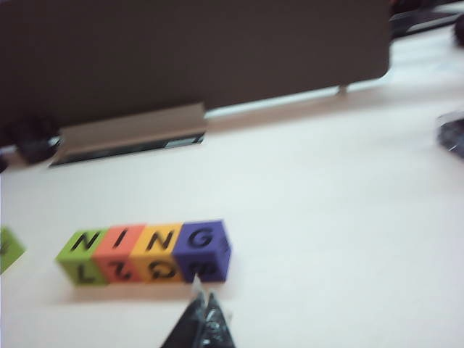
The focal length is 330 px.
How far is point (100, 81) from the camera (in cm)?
75.8
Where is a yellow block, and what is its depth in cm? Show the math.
Pixel: (154, 261)
Endpoints: (155, 225), (156, 281)
Size in pixels = sqrt((156 - 155)^2 + (281 - 225)^2) = 56 px
Actual size ≈ 6.4 cm
Distance from the camera = focal length * actual size / size in pixels = 330 * 6.4 / 56 = 37.7 cm
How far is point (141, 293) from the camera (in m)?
0.385
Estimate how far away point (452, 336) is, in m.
0.270
